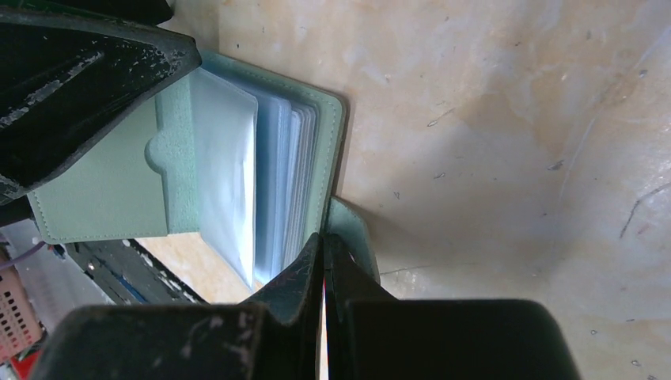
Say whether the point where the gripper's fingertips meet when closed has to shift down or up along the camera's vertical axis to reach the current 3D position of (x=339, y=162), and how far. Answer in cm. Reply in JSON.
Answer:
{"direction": "up", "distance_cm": 3.2}

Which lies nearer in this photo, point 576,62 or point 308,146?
point 576,62

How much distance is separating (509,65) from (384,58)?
37mm

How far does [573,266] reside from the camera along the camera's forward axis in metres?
0.099

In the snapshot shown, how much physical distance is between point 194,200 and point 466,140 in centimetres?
14.7

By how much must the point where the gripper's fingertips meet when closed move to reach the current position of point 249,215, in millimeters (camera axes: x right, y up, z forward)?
(-35, 10, 5)

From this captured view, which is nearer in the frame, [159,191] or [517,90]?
[517,90]

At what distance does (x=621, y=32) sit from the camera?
76mm

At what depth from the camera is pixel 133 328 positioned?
0.032 meters

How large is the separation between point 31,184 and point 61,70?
1.62 inches

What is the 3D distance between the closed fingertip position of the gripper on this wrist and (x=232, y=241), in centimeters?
5.3

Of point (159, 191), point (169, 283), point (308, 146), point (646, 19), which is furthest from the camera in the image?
point (169, 283)

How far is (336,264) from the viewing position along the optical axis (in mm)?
105

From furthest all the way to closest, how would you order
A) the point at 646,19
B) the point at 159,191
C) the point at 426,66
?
1. the point at 159,191
2. the point at 426,66
3. the point at 646,19

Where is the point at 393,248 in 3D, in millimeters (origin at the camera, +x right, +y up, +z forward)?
(23, -22, 135)

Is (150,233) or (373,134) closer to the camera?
(373,134)

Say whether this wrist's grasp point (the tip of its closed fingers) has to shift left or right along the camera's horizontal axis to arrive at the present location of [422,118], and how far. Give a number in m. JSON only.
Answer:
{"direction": "right", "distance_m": 0.032}

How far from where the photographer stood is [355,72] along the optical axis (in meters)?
0.117

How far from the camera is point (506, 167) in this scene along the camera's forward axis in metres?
0.100

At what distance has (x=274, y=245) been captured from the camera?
0.160 m

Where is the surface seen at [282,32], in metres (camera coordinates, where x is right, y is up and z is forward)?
(-0.020, 0.060, 0.128)

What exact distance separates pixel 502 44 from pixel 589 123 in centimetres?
3.0

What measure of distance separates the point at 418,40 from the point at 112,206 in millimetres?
166

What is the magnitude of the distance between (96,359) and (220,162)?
13.5 cm

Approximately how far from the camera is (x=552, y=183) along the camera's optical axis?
0.311 ft

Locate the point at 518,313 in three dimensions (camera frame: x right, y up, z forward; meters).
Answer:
(0.018, -0.012, 0.034)

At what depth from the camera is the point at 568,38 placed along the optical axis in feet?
0.268
